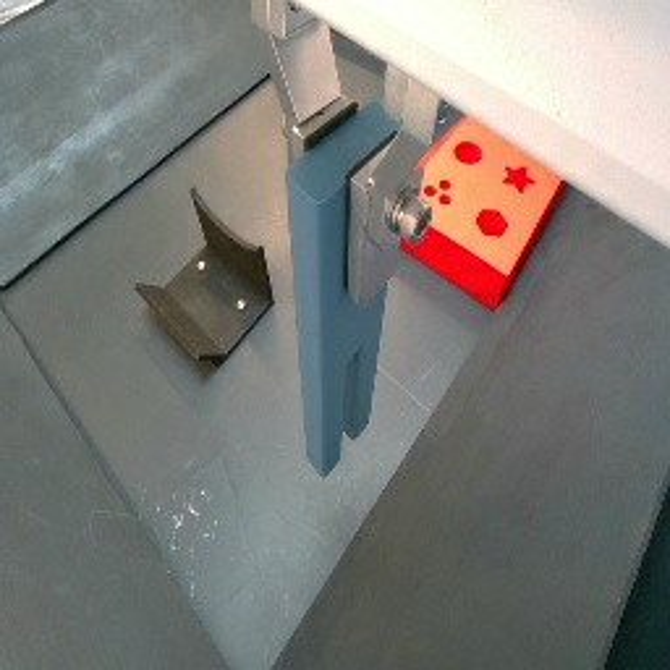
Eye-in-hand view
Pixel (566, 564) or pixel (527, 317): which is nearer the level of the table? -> pixel (527, 317)
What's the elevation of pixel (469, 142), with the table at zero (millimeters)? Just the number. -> 49
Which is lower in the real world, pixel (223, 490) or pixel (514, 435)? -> pixel (223, 490)
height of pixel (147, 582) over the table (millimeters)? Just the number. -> 24
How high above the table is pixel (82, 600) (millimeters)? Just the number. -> 56
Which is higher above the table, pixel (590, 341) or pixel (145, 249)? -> pixel (590, 341)
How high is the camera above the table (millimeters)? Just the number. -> 384
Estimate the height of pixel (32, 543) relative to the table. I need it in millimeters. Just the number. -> 64
